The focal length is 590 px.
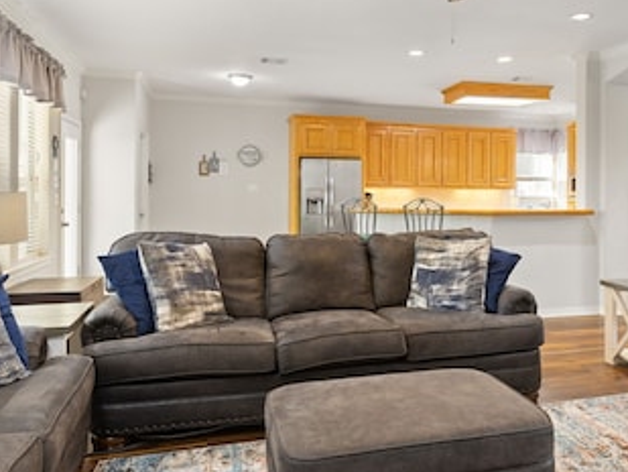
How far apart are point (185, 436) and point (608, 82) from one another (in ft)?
15.2

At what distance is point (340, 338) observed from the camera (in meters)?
2.91

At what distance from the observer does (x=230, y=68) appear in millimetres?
6181

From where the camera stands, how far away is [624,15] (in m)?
3.99

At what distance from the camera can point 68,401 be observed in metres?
2.18

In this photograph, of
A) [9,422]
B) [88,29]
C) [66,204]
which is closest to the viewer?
[9,422]

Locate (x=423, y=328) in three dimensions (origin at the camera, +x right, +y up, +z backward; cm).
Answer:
(59, -48, -305)

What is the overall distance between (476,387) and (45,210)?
14.3 feet

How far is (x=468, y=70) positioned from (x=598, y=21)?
1.95 meters

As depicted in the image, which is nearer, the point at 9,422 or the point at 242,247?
the point at 9,422

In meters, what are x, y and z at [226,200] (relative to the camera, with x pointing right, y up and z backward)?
(-1.14, 0.51, -8.22)

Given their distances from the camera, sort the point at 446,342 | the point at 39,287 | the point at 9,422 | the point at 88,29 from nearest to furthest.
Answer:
the point at 9,422, the point at 446,342, the point at 39,287, the point at 88,29

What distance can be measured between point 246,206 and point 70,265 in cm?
264

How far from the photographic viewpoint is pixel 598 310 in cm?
528

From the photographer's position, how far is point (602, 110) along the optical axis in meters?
5.14

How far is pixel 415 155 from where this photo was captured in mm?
8417

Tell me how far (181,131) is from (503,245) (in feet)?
15.5

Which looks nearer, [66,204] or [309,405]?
[309,405]

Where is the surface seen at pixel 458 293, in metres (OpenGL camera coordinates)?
(0.85, -0.33, -3.33)

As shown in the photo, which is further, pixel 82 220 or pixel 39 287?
pixel 82 220

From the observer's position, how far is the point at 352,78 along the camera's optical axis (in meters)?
6.56

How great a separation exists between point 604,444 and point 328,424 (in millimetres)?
1481

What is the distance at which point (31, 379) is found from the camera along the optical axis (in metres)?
2.26
